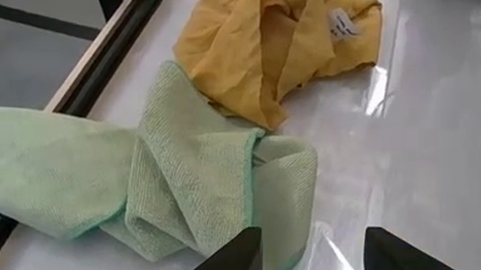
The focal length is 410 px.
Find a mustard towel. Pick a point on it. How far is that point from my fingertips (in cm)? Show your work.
Where the fingertips would meet: pixel (318, 248), depth ≈ 11.0 cm
Mustard towel: pixel (259, 44), depth ≈ 36.9 cm
Forward = object depth - fingertip depth = 36.9 - 11.0 = 25.9 cm
Right of the fingertips ≈ -2.9 cm
Down from the fingertips ≈ -14.0 cm
Total distance = √(forward² + right² + down²) = √(25.9² + (-2.9)² + (-14.0)²) = 29.6 cm
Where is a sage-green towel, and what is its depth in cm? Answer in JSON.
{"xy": [184, 179], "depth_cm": 30.2}
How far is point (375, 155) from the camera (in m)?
0.402
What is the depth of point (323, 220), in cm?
36.5
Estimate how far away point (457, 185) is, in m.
0.391
